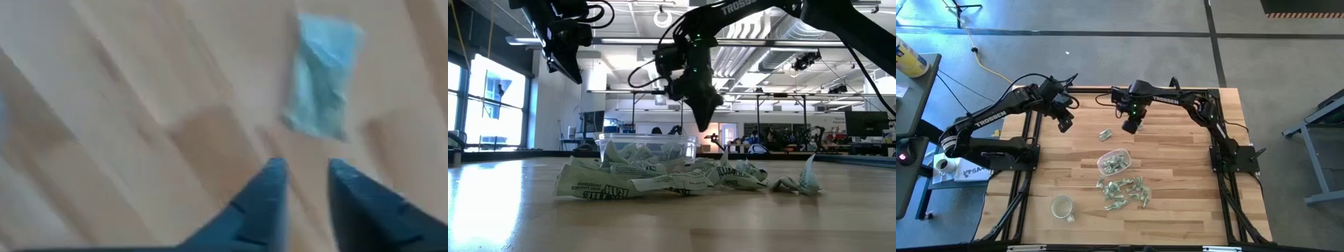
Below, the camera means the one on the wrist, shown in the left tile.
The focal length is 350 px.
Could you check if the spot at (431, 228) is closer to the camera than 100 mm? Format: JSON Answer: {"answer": true}
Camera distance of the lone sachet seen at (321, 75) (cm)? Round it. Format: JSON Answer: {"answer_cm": 17}
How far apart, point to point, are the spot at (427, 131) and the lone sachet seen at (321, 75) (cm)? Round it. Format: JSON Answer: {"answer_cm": 7}
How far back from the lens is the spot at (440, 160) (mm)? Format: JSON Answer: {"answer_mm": 180}
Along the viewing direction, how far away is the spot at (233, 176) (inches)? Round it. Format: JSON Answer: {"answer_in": 8}
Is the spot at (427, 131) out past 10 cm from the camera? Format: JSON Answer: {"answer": true}
